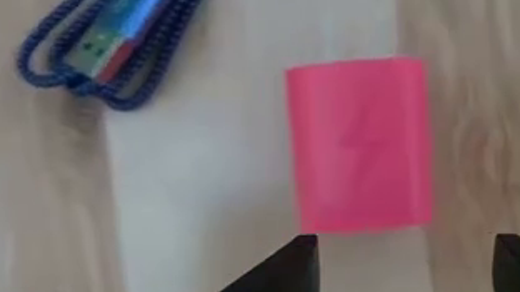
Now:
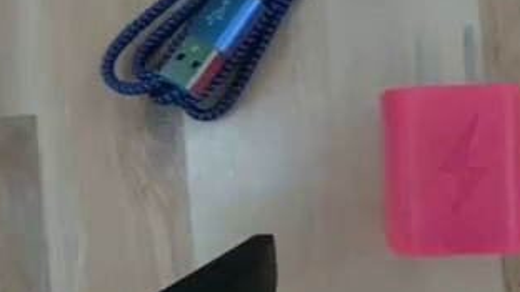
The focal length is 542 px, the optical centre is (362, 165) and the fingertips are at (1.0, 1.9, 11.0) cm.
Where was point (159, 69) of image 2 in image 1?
[66, 59]
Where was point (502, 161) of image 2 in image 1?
[402, 134]
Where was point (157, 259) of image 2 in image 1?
[84, 252]
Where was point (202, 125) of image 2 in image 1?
[123, 116]
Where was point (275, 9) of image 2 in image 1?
out of view
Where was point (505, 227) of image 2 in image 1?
[408, 199]
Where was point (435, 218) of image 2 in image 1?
[338, 193]
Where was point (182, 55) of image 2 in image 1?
[89, 45]
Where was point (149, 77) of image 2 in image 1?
[64, 69]
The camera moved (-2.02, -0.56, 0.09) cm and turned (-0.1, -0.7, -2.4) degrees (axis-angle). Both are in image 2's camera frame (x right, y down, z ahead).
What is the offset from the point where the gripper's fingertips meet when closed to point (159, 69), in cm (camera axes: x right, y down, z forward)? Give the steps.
Match in image 1: (66, 59)
Lens distortion: small
Without the rotation = (66, 59) rotated by (0.1, 0.7, 2.4) degrees = (79, 47)
Parallax in x = 79 - 159 = -80 px
Pixels from centre = 79 - 362 = -283 px
Depth = (focal length * move right - pixels from centre * move ahead) / parallax = (542 * (-2.02) - (-283) * 0.09) / (-80) = (-1094.84 - (-25.47)) / (-80) = -1069.37 / (-80) = 13.4 cm
Right of the camera = (x - centre x) * depth / focal length = (159 - 362) * 13.4 / 542 = -5.0 cm
Down from the camera = (y - centre y) * depth / focal length = (69 - 165) * 13.4 / 542 = -2.4 cm
Offset = (right, down, depth) - fingertips = (-5.0, -2.4, 13.4) - (1.0, 1.9, 11.0) = (-6.0, -4.3, 2.4) cm
Would the fingertips close on that exact spot? no
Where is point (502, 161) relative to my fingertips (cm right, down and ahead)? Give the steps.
Match in image 1: (402, 134)
Lens distortion: small
Without the rotation = (402, 134) rotated by (0.1, 0.7, 2.4) degrees = (410, 135)
Parallax in x = 410 - 502 = -92 px
Pixels from centre = 410 - 362 = 48 px
Depth = (focal length * move right - pixels from centre * move ahead) / parallax = (542 * (-2.02) - 48 * 0.09) / (-92) = (-1094.84 - 4.32) / (-92) = -1099.16 / (-92) = 11.9 cm
Right of the camera = (x - centre x) * depth / focal length = (502 - 362) * 11.9 / 542 = 3.1 cm
Down from the camera = (y - centre y) * depth / focal length = (161 - 165) * 11.9 / 542 = -0.1 cm
Offset = (right, down, depth) - fingertips = (3.1, -0.1, 11.9) - (1.0, 1.9, 11.0) = (2.1, -2.0, 0.9) cm
Would the fingertips close on that exact spot? maybe
